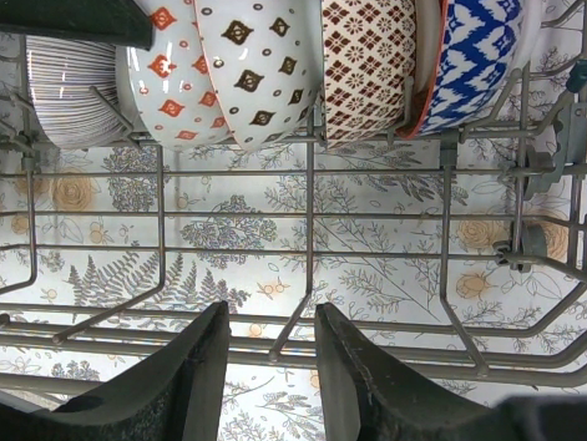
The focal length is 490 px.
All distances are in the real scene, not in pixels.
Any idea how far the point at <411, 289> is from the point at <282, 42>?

20.3 centimetres or so.

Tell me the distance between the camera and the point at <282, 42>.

About 23.7 centimetres from the camera.

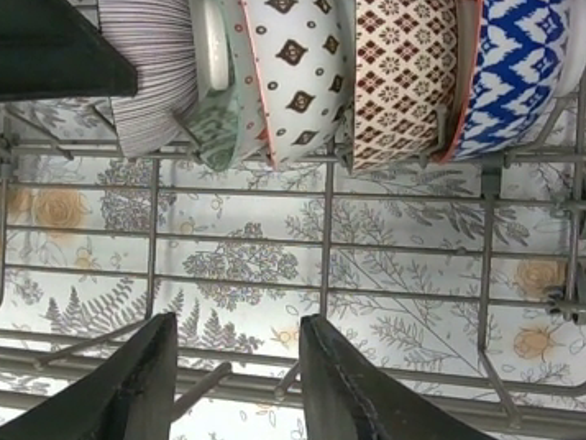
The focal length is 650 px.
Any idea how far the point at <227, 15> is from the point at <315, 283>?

18.7 centimetres or so.

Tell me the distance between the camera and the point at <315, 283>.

About 41.1 centimetres from the camera.

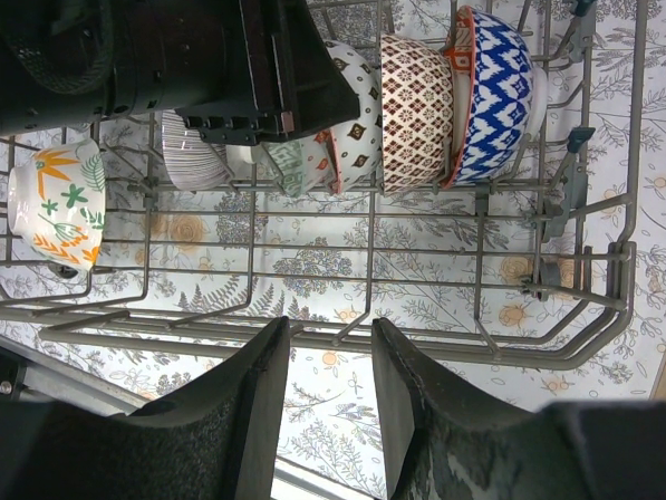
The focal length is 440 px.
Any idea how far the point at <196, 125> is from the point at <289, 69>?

6.4 centimetres or so.

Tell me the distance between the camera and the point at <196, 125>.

About 23.7 centimetres from the camera.

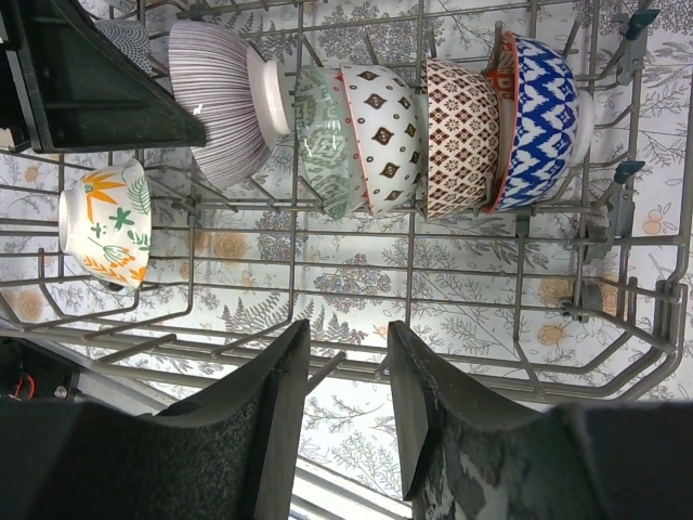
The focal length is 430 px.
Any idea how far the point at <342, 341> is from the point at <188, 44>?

27.9 centimetres or so.

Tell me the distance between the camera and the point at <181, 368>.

About 46.8 centimetres from the camera.

